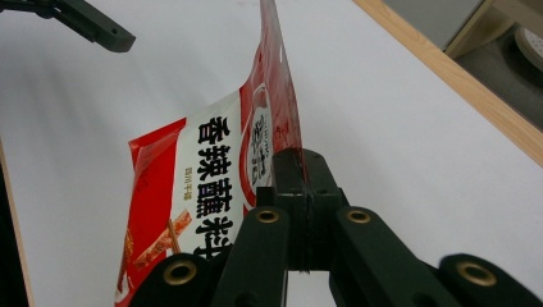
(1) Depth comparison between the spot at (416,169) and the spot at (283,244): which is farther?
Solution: spot at (416,169)
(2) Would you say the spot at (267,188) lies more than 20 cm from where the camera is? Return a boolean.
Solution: false
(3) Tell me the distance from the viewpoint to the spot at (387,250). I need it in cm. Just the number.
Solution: 6.0
